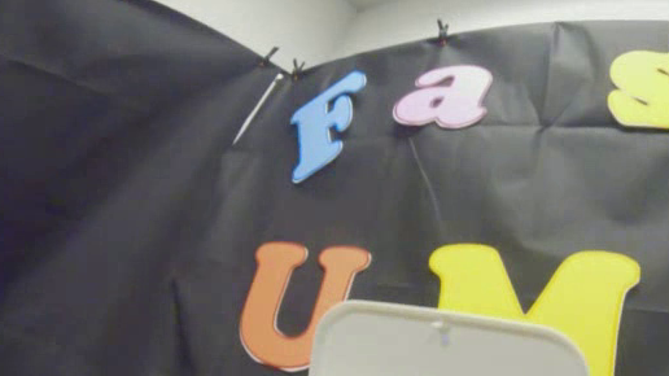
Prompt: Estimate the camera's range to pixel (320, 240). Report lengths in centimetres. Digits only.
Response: 88

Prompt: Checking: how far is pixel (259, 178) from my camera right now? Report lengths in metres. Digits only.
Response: 1.16

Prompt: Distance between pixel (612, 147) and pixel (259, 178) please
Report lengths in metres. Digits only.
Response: 0.88

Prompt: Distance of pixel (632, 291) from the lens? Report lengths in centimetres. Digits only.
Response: 44

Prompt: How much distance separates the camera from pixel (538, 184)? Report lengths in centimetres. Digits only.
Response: 64

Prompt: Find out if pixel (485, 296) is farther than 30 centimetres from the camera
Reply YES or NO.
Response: YES.

